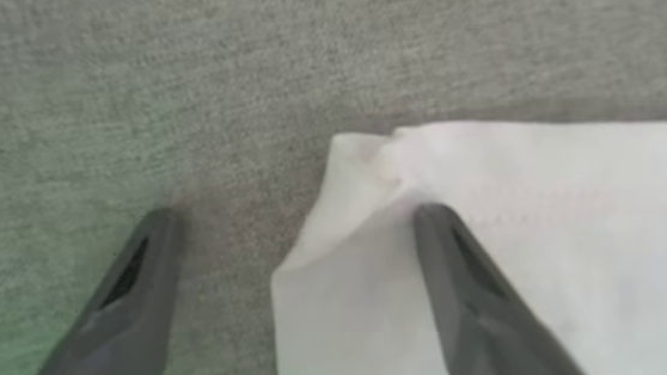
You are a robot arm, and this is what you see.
what is distance of pixel (571, 7) to the camera 132 mm.
How far from the camera would you say pixel (650, 211) is? 125 mm.
By what amount is pixel (378, 153) deeper than pixel (134, 302)? 37 mm.
